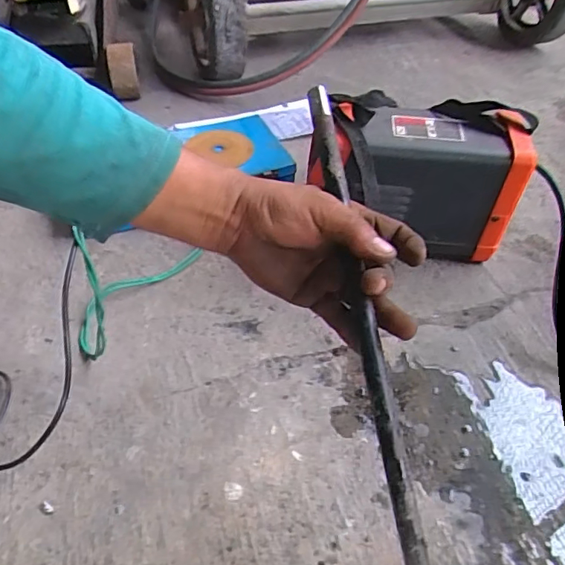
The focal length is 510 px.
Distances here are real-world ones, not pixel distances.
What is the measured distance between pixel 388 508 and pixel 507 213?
1.223 feet

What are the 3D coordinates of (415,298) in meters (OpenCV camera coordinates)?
(0.163, 0.020, 0.625)

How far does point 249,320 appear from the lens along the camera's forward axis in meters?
0.594

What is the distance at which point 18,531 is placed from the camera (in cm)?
42.9

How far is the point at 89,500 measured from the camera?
45.0 centimetres

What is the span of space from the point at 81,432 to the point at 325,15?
90.7 centimetres

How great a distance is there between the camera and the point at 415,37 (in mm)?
1183

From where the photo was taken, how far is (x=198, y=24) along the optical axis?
958 mm

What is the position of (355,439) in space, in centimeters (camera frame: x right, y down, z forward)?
(7.2, 15.4, 50.0)

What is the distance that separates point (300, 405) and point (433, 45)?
0.993 metres

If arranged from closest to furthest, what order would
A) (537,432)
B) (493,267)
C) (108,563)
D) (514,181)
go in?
(108,563)
(537,432)
(514,181)
(493,267)

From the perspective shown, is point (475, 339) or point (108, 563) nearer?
point (108, 563)

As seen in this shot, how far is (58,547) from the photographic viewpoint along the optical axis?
42.3cm

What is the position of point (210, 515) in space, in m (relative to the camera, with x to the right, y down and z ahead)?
(-0.063, 0.203, 0.445)

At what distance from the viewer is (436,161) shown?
585 mm

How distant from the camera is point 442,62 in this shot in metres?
1.120

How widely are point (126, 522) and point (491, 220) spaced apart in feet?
1.691

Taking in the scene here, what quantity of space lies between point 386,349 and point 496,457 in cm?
15.4

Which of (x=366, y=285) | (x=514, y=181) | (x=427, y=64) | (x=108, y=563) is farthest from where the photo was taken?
(x=427, y=64)

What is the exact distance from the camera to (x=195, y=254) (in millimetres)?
653

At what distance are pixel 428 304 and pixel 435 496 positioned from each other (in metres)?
0.231

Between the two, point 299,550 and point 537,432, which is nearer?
point 299,550

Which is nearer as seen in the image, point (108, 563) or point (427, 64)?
point (108, 563)
